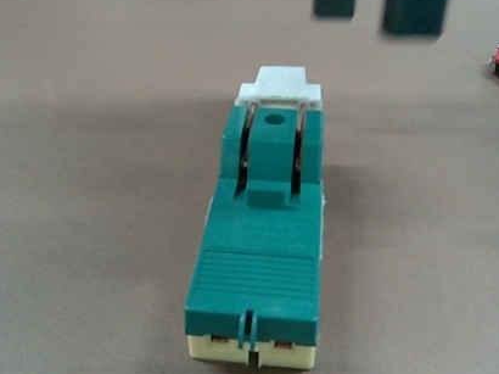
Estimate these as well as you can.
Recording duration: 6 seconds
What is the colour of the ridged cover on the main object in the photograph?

Teal green

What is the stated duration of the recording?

6 seconds

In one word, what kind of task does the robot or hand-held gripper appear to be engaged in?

Manipulation

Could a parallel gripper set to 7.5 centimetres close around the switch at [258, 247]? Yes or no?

yes

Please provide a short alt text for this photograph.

An electrical knife switch rests on a plain surface beneath two gripper tips.

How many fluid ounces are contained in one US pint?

16 US fluid ounces

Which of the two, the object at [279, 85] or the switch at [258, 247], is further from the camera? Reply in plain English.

Between the object at [279, 85] and the switch at [258, 247], the more distant from the lens is the object at [279, 85].

